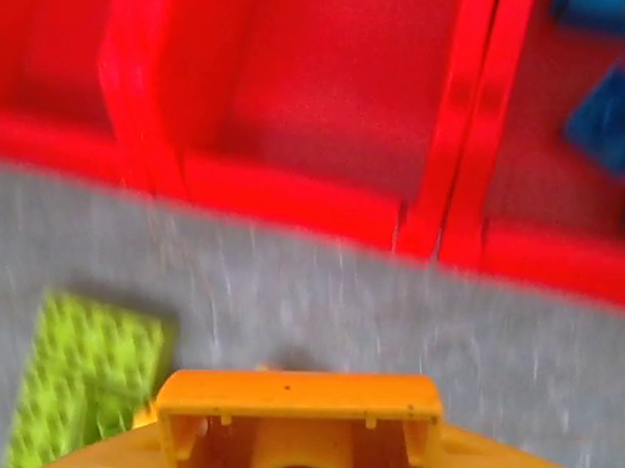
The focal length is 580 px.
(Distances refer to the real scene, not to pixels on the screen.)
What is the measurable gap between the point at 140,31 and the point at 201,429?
17.1cm

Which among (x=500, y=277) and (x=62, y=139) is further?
(x=62, y=139)

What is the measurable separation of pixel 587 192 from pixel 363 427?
0.207 m

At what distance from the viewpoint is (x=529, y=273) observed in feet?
0.705

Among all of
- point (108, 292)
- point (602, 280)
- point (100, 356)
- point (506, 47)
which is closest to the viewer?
point (506, 47)

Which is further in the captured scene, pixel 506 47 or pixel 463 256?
pixel 463 256

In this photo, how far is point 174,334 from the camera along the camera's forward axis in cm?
27.6

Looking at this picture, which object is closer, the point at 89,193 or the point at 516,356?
the point at 516,356

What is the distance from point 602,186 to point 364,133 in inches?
4.11

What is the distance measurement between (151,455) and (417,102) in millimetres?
216

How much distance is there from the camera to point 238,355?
0.276m

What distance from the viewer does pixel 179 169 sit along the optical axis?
0.234 metres

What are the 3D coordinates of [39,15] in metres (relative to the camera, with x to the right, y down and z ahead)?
(-0.145, -0.116, 0.303)

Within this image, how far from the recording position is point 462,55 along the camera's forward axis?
0.596 feet

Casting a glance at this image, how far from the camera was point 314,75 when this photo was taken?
271 millimetres

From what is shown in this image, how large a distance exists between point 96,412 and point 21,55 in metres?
0.188

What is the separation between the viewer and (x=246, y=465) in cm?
8.0

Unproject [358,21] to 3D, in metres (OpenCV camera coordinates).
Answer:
(0.022, -0.099, 0.268)

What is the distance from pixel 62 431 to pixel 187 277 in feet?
0.305

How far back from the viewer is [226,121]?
27.6 cm

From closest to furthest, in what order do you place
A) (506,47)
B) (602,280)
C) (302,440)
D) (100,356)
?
(302,440)
(506,47)
(602,280)
(100,356)

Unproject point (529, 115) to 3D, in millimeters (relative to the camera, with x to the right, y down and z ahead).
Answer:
(94, -52, 249)

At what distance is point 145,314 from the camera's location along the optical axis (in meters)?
0.286
